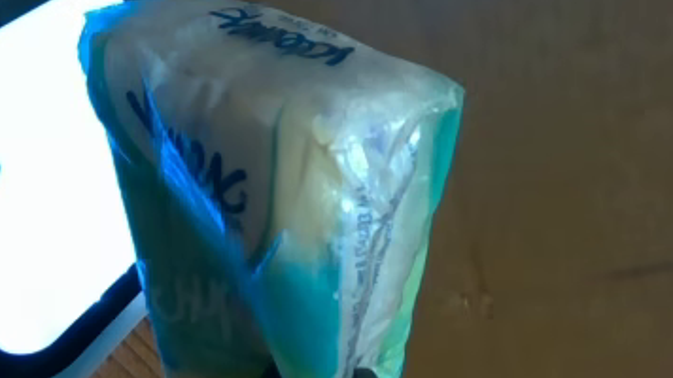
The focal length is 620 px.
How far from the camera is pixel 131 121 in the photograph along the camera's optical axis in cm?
7.4

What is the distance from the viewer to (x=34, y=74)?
0.13 metres

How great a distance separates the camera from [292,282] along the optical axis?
65 mm

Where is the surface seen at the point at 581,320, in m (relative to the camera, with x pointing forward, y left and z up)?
(0.249, -0.099, -0.053)

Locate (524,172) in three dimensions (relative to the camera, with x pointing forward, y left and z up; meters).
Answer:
(0.216, -0.066, 0.006)

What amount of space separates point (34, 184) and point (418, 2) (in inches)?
4.82

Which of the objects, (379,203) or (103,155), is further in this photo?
(103,155)

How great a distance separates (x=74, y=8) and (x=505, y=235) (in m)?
0.17

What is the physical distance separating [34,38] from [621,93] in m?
0.17

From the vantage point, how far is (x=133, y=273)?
151 millimetres

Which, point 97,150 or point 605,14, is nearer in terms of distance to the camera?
point 97,150

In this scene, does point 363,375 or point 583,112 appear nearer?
point 363,375

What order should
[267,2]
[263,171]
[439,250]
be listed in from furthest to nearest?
[439,250], [267,2], [263,171]

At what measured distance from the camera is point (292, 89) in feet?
0.21

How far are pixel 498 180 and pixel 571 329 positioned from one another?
79mm

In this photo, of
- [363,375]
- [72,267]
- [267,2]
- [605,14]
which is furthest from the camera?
[267,2]

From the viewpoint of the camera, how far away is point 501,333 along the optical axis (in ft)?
0.87

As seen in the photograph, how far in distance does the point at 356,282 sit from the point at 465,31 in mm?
144

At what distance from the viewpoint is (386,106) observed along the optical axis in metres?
0.06

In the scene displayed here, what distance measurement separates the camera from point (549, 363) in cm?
26.9

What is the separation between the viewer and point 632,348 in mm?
251

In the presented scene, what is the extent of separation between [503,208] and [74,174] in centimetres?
15.0

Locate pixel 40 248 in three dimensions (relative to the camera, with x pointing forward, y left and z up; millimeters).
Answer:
(135, 65, -13)
